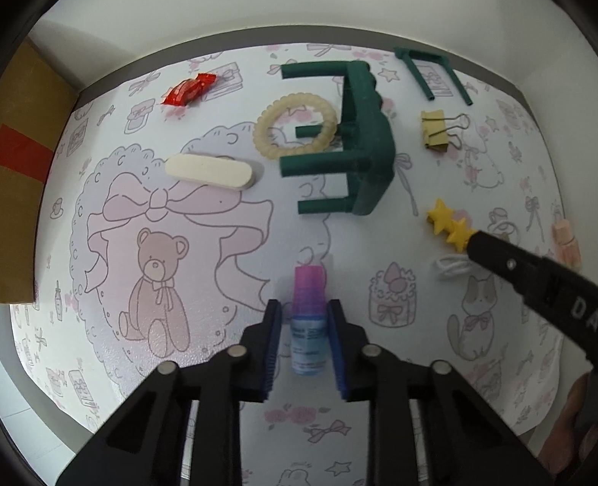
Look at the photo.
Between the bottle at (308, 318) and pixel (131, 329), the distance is 126 mm.
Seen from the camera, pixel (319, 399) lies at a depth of 115 mm.
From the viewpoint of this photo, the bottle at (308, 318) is 108 mm away.
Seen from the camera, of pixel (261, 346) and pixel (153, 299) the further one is pixel (153, 299).
